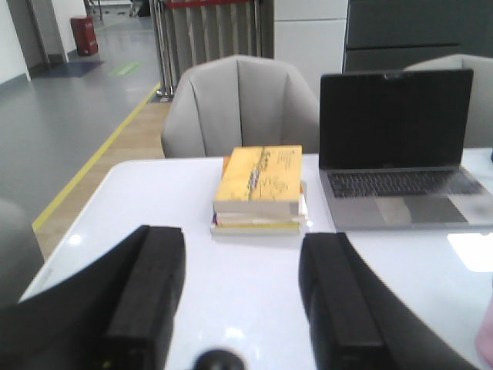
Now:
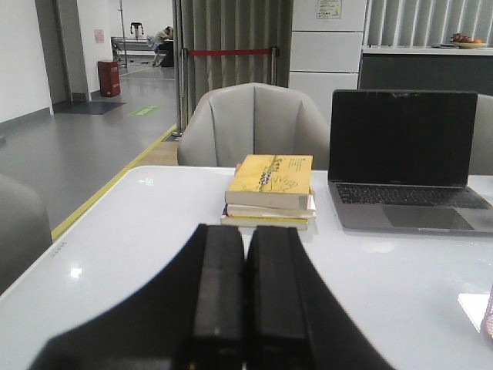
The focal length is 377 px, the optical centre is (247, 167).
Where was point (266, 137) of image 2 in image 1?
[253, 116]
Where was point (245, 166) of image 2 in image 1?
[232, 165]
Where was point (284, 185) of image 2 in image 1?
[274, 189]
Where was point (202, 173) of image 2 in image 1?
[189, 166]
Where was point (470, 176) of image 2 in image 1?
[464, 153]
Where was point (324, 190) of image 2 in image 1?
[315, 181]
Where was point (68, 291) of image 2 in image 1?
hidden
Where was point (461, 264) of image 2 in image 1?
[456, 266]
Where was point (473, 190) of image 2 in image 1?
[467, 171]
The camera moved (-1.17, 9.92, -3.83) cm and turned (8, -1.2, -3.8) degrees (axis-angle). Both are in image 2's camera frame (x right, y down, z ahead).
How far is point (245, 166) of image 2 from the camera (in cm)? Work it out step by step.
Same point in image 1: (232, 165)
Lens distortion: small
Corrected for the turn = (232, 165) rotated by (-8, 1.2, 3.8) degrees = (238, 217)
Disparity in y = 217 - 166 = 51 px
Pixels from centre = 217 - 167 = 50 px
Depth = (focal length · move down - pixels from centre · move ahead) / disparity = (377 · 9.92 - 50 · (-3.83)) / 51 = (3739.84 - (-191.5)) / 51 = 3931.34 / 51 = 77.1 cm
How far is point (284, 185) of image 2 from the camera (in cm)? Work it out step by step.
Same point in image 1: (274, 189)
Lens distortion: small
Corrected for the turn = (274, 189) rotated by (-8, 1.2, 3.8) degrees = (279, 245)
Disparity in y = 245 - 185 = 60 px
Pixels from centre = 245 - 167 = 78 px
Depth = (focal length · move down - pixels from centre · move ahead) / disparity = (377 · 9.92 - 78 · (-3.83)) / 60 = (3739.84 - (-298.74)) / 60 = 4038.58 / 60 = 67.3 cm
